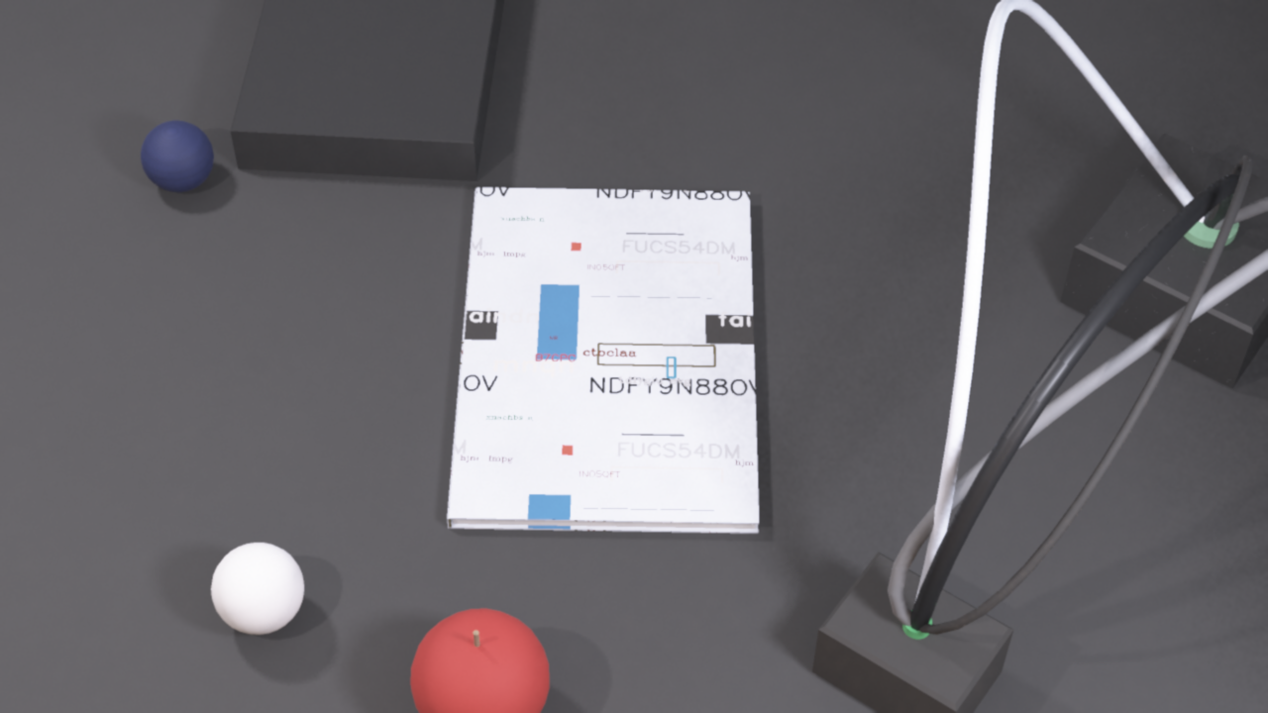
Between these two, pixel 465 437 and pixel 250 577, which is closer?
pixel 250 577

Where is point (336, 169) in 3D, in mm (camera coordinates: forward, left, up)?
(1164, 168, 105)

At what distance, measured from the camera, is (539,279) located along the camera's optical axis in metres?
1.107

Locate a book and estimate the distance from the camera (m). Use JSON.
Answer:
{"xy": [607, 363], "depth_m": 1.071}

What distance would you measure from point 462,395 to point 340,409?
0.064 metres

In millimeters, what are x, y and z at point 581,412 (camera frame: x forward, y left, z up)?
(1051, 27, -28)

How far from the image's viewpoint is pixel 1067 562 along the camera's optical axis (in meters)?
1.007

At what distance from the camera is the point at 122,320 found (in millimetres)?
1098

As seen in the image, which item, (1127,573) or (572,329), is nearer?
(1127,573)

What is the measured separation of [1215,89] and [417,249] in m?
0.480

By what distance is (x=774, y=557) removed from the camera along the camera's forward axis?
1007mm

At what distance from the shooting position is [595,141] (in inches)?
46.70

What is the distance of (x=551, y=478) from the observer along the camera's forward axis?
1.025 meters

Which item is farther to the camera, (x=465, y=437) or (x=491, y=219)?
(x=491, y=219)

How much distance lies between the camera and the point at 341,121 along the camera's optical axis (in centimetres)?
115.0

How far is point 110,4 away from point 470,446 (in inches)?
16.28

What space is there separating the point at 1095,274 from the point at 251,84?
1.571ft

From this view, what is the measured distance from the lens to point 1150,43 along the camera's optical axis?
1.243 m
